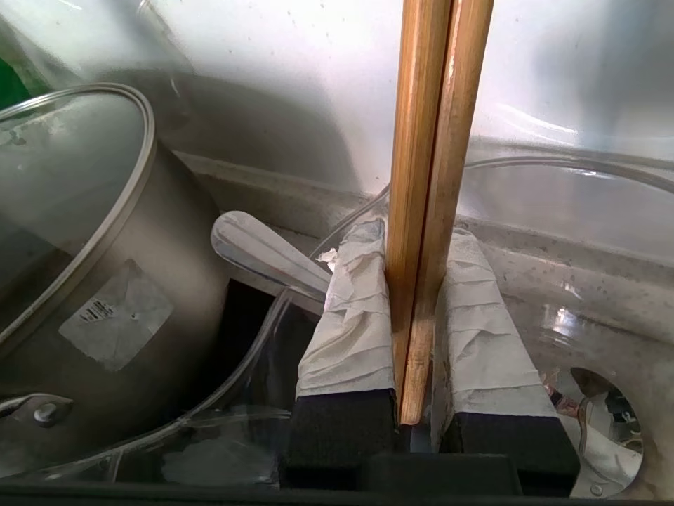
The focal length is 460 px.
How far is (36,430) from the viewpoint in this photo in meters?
0.19

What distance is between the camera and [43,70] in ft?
1.31

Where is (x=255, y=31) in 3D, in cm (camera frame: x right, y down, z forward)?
(-4.2, -11.4, 23.8)

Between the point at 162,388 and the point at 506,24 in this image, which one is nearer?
the point at 506,24

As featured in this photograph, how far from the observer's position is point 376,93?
0.739ft

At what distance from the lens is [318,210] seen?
31.5 centimetres

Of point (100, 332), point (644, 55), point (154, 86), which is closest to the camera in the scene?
point (644, 55)

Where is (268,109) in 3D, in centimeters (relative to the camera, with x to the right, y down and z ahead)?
(-4.2, -8.7, 28.0)

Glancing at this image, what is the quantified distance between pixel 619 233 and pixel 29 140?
0.35 metres

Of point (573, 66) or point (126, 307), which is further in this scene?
point (126, 307)

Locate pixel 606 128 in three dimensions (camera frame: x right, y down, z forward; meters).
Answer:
(0.105, -0.048, 0.173)

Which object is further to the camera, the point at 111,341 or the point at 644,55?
the point at 111,341

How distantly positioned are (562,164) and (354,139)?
11.1 cm

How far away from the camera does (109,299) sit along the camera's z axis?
20.0cm

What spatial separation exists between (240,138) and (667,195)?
25.2 centimetres

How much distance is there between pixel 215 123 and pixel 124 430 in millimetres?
203

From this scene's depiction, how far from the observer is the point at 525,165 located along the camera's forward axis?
0.21m

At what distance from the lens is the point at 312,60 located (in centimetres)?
23.1

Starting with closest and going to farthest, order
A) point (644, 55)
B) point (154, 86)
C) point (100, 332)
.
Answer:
point (644, 55), point (100, 332), point (154, 86)

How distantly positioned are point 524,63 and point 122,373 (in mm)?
217

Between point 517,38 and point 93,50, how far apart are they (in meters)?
0.30

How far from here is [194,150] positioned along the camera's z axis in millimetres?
371

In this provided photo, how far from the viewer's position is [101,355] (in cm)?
20.2
